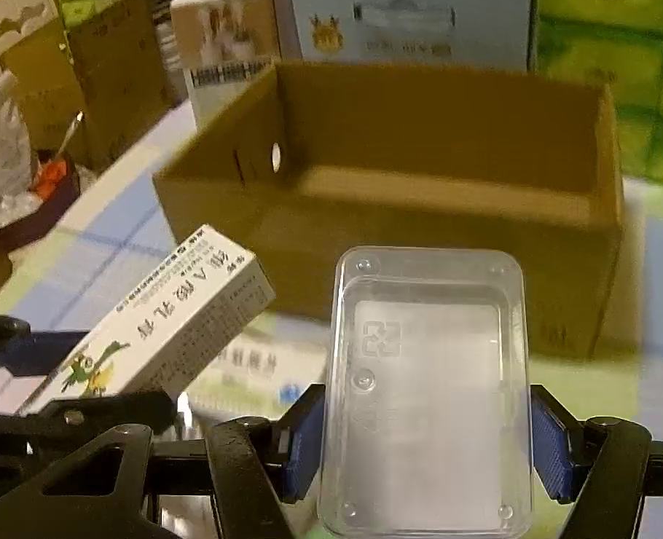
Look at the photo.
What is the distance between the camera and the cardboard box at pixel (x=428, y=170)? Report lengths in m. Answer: 0.557 m
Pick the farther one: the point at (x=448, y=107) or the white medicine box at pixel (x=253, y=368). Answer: The point at (x=448, y=107)
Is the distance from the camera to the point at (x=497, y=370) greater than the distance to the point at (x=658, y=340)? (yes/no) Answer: No
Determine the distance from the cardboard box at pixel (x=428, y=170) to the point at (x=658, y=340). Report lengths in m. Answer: 0.292 m
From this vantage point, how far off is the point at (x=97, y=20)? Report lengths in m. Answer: 1.170 m
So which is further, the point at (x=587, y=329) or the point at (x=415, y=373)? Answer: The point at (x=587, y=329)
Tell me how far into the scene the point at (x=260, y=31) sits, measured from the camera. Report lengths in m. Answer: 0.619 m
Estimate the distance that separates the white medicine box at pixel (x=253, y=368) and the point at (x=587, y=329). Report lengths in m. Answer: 0.240 m
